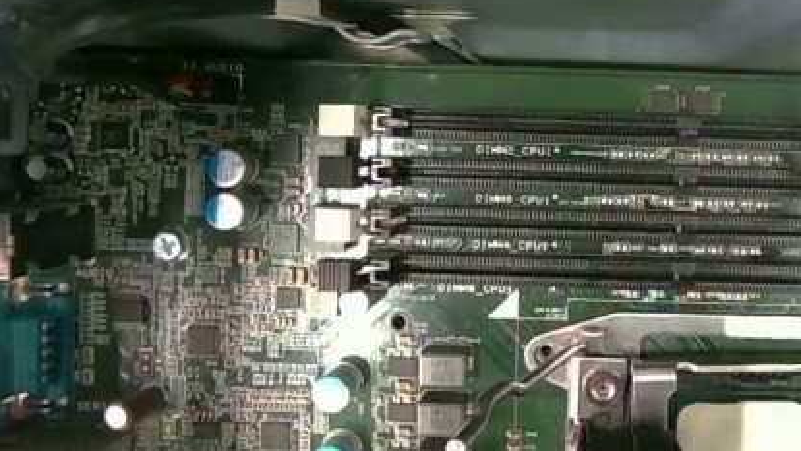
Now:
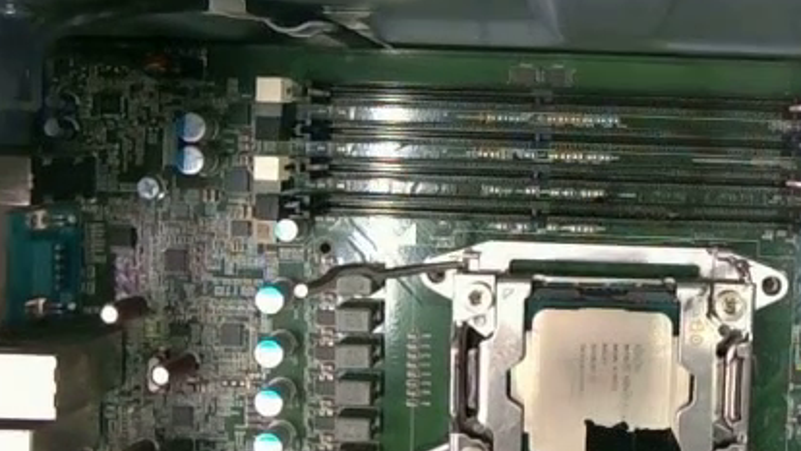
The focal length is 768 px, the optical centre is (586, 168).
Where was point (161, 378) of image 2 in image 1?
out of view
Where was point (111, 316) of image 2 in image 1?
[118, 420]
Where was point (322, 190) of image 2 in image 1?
[398, 250]
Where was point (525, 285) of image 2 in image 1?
[666, 371]
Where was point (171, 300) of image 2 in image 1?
[195, 392]
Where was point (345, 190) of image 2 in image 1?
[428, 249]
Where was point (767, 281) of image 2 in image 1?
out of view
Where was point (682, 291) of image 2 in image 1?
out of view
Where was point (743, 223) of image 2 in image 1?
out of view
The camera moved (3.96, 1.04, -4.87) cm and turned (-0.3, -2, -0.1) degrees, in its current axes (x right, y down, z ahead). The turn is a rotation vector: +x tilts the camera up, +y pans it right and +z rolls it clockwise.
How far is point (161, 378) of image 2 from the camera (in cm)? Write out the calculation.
In image 1: out of view, so can't triangulate
Estimated depth ≈ 21.0 cm
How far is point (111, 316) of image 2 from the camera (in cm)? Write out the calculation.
In image 1: (118, 420)
Lens distortion: small
Corrected for the turn = (118, 420) rotated by (0.3, 2, 0.1) degrees = (154, 410)
Parallax in y = 410 - 316 = 94 px
Pixels from centre = 410 - 168 = 242 px
Depth = (focal length * move down - pixels from centre * move ahead) / parallax = (768 * 1.04 - 242 * (-4.87)) / 94 = (798.72 - (-1178.54)) / 94 = 1977.26 / 94 = 21.0 cm
